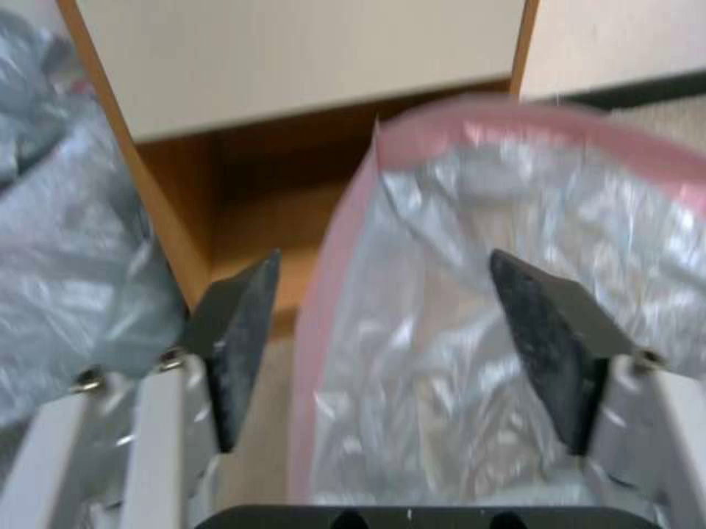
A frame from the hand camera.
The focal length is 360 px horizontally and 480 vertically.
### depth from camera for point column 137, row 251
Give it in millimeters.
Maybe 431 mm.

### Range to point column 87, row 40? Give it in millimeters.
Roughly 270 mm from the viewpoint.

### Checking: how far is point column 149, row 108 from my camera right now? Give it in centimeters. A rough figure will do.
Approximately 31 cm.

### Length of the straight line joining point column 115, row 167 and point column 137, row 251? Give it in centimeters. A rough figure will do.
Approximately 8 cm.

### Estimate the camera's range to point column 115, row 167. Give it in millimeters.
I'd estimate 413 mm.

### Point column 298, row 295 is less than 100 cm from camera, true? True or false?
true

